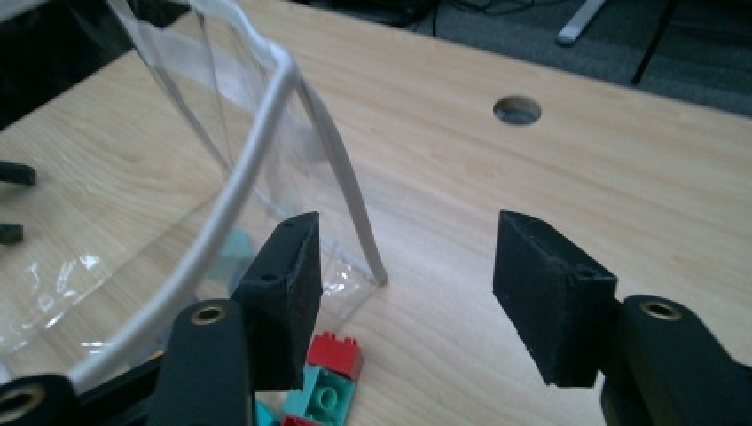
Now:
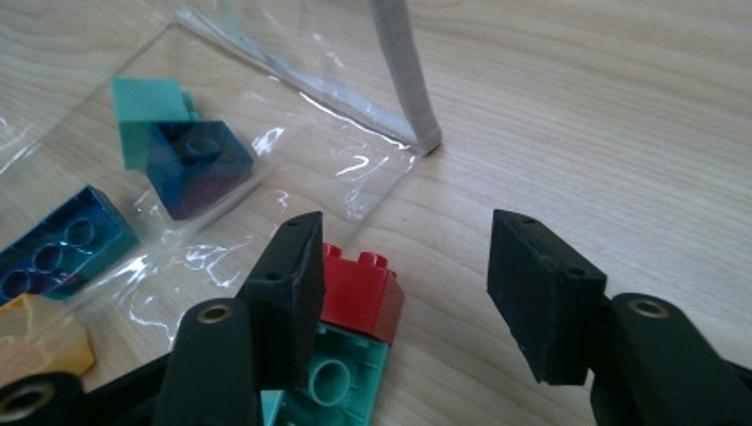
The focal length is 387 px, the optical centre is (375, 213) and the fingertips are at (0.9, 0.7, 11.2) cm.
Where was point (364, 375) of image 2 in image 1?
[341, 399]
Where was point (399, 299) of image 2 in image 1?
[361, 362]
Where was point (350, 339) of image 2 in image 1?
[337, 379]
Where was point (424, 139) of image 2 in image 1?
[377, 274]
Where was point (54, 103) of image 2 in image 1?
[149, 226]
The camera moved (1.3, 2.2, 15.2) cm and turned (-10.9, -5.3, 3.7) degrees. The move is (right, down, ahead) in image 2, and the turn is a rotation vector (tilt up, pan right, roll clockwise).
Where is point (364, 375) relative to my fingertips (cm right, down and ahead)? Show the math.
Same point in image 1: (341, 399)
Lens distortion: small
Without the rotation = (341, 399) rotated by (10.9, 5.3, -3.7) degrees = (387, 315)
Disparity in y = 315 - 375 = -60 px
Pixels from centre = 315 - 213 = 102 px
Depth = (focal length × move down - pixels from centre × move ahead) / disparity = (387 × 2.2 - 102 × 15.2) / (-60) = (851.4 - 1550.4) / (-60) = -699 / (-60) = 11.7 cm
Right of the camera = (x - centre x) × depth / focal length = (364 - 375) × 11.7 / 387 = -0.3 cm
Down from the camera = (y - centre y) × depth / focal length = (375 - 213) × 11.7 / 387 = 4.9 cm
Offset = (right, down, depth) - fingertips = (-0.3, 4.9, 11.7) - (0.9, 0.7, 11.2) = (-1.2, 4.2, 0.5) cm
Is that point where the fingertips would close? no
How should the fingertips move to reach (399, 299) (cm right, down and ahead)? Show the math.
Same point in image 1: (361, 362)
Lens distortion: small, but the point shifts too little to triangulate reliably
Estimated depth ≈ 13.2 cm
Right of the camera = (x - centre x) × depth / focal length = (399 - 375) × 13.2 / 387 = 0.8 cm
Down from the camera = (y - centre y) × depth / focal length = (299 - 213) × 13.2 / 387 = 2.9 cm
Offset = (right, down, depth) - fingertips = (0.8, 2.9, 13.2) - (0.9, 0.7, 11.2) = (-0.1, 2.2, 2.0) cm
Is that point where the fingertips would close? no
